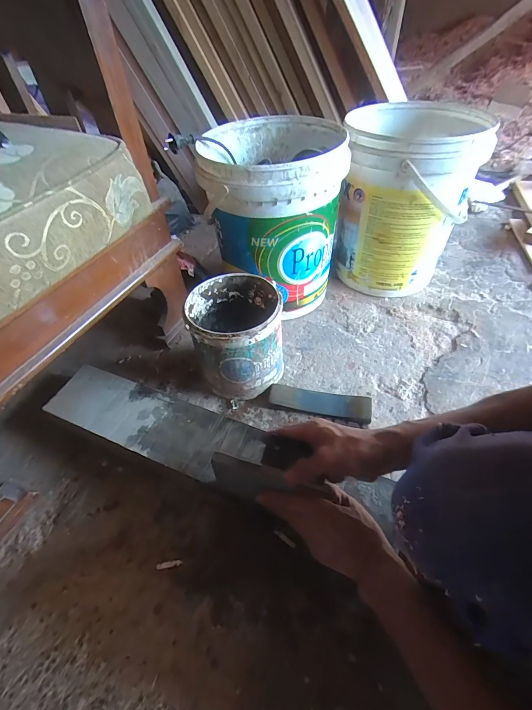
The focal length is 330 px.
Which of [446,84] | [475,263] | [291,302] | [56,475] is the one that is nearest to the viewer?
[56,475]

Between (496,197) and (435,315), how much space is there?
801 mm

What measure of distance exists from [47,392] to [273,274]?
54.7cm

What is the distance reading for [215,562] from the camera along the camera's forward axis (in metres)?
0.49

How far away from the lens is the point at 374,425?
2.090 ft

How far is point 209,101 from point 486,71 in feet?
6.80

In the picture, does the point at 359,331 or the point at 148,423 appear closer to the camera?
the point at 148,423

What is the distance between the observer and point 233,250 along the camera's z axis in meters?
0.70

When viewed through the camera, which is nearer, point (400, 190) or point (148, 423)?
point (148, 423)

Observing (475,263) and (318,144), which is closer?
(318,144)

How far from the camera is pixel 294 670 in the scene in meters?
0.41

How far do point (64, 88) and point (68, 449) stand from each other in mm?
613

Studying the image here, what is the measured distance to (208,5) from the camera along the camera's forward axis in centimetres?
86.1

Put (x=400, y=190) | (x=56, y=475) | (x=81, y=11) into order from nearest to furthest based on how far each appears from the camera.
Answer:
(x=81, y=11)
(x=56, y=475)
(x=400, y=190)

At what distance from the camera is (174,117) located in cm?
101.0

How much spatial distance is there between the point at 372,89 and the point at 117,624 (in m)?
1.31

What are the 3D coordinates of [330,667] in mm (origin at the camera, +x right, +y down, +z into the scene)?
(81, 389, 409)

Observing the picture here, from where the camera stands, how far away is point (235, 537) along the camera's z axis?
0.50 m

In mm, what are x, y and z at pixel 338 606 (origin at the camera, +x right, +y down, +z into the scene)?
(99, 341, 446)

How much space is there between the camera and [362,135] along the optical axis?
0.65 meters

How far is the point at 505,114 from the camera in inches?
65.92

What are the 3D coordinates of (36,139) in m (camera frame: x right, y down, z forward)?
(-0.340, -0.319, 0.486)

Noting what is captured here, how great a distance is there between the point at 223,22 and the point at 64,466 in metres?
1.15
